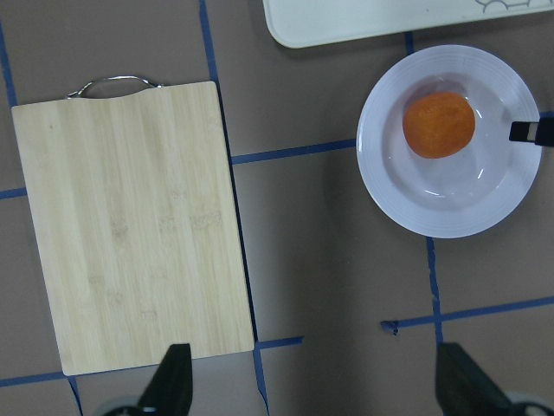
Operator here: in the gripper camera, should I jog up or down to aim at the orange? Answer: up
Find the depth of the plate at column 451, row 197. Answer: 497 millimetres
Determine the left-right offset of the plate at column 451, row 197 from the fingertips. Answer: 198 millimetres to the right
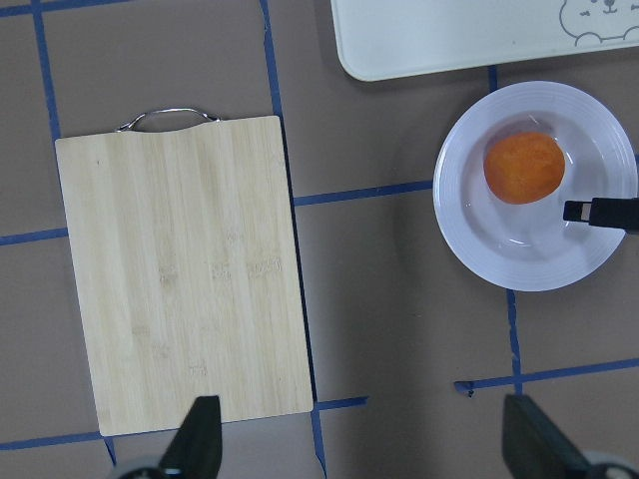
Operator here: in the gripper camera, should I jog up or down to aim at the orange? Answer: up
Find the depth of the orange. Answer: 454 millimetres
Determine the left-right offset of the plate at column 520, row 246 from the fingertips. Answer: 206 millimetres to the right
